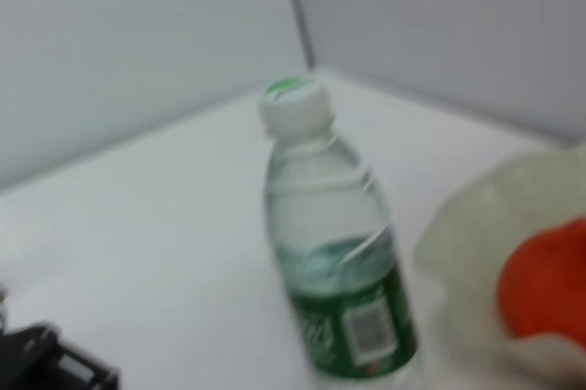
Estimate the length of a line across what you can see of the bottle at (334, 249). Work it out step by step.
Real span: about 5.7 cm
Endpoints: (278, 267), (392, 231)
Span in pixels = sqrt((392 - 278)^2 + (267 - 231)^2) = 120 px
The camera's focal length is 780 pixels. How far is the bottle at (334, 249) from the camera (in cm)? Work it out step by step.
Distance from the camera = focal length * real span / span in pixels = 780 * 5.7 / 120 = 37.0 cm
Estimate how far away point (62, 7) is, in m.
0.822
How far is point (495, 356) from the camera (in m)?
0.415
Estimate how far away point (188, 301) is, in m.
0.541
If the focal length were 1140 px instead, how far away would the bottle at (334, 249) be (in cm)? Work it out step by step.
Distance from the camera = focal length * real span / span in pixels = 1140 * 5.7 / 120 = 54.1 cm
